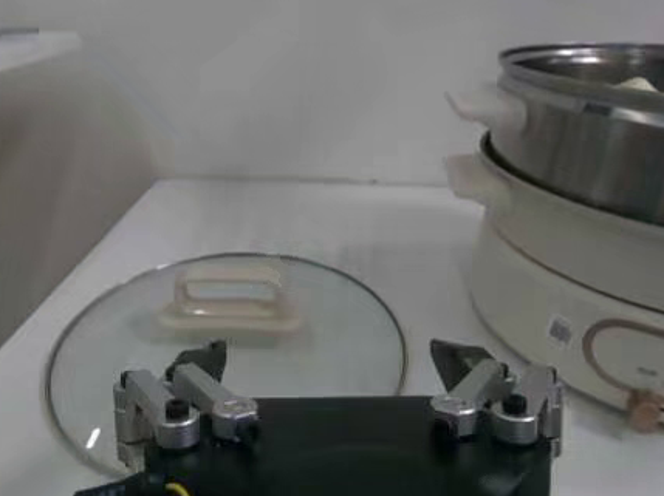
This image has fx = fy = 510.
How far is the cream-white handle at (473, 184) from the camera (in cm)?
39.5
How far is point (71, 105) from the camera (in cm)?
72.9
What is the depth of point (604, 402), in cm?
36.3
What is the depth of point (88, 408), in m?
0.360
